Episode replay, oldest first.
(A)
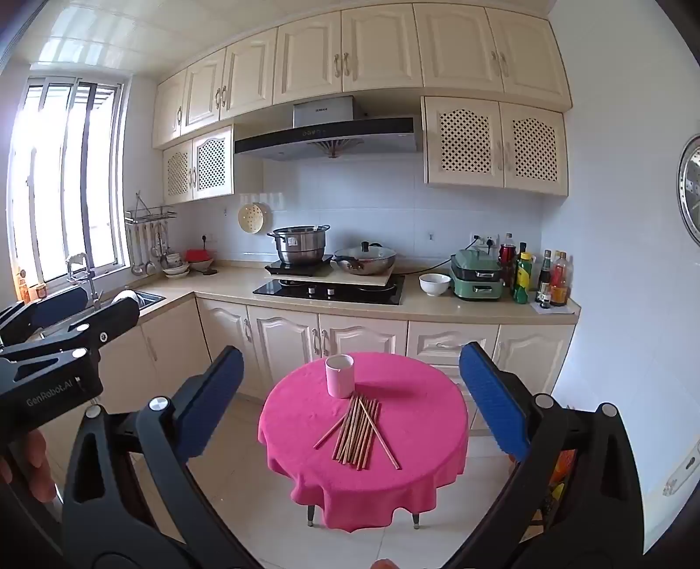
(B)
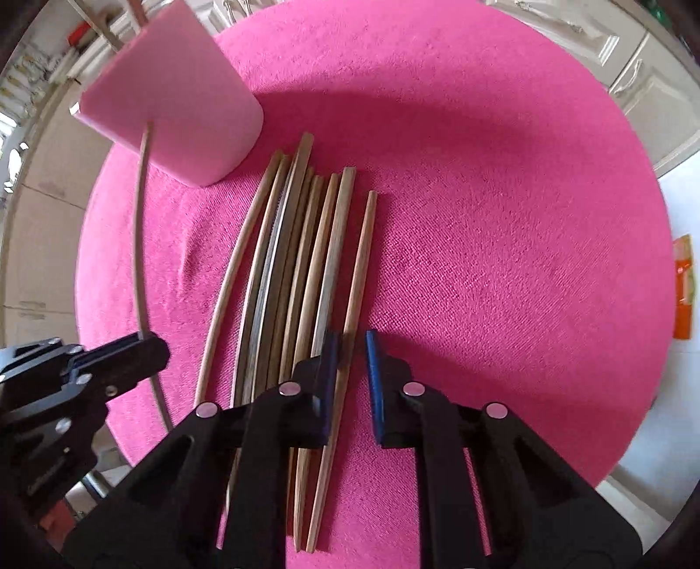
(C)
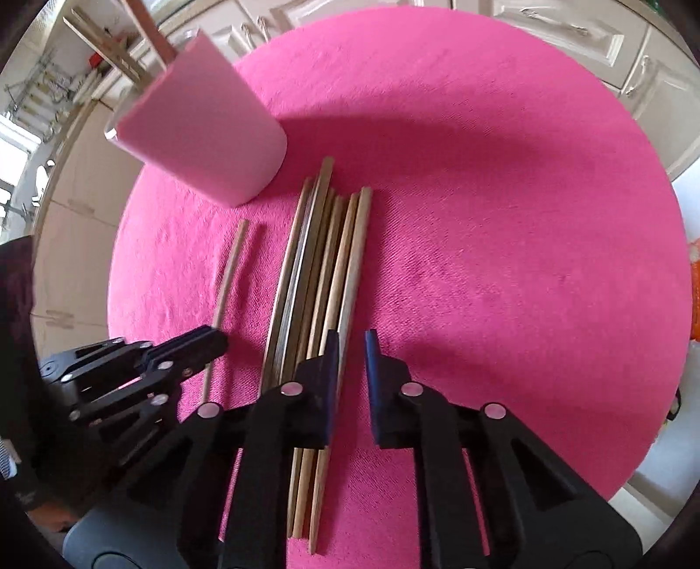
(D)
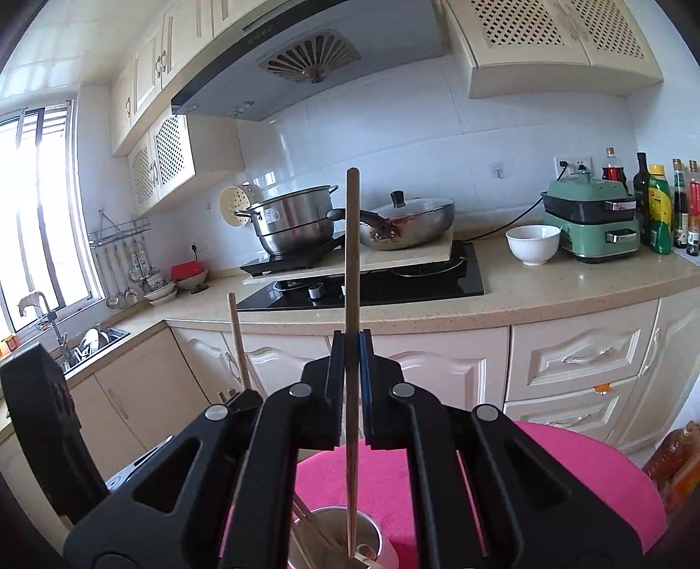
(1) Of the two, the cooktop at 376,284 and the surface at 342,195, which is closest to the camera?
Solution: The cooktop at 376,284 is closer to the camera.
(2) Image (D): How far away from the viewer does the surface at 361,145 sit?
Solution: I'd say 1.004 m.
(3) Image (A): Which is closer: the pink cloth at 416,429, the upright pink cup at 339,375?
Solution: That would be the pink cloth.
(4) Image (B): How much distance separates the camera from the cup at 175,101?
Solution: It's 0.089 m away.
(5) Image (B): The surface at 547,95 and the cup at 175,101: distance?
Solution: Roughly 0.241 m in a straight line.
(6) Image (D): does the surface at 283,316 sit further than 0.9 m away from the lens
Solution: no
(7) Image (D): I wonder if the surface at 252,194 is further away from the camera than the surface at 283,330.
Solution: yes
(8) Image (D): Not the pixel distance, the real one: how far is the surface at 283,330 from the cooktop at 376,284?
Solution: 0.275 m or so.
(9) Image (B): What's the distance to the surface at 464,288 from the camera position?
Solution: 0.127 m or so.
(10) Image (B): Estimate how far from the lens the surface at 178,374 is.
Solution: 0.147 m from the camera.
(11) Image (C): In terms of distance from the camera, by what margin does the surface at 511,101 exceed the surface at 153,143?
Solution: Looks like 0.041 m.
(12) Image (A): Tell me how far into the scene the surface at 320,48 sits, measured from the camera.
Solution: It's about 1.012 m away.
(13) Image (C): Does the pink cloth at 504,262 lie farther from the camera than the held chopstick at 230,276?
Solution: no
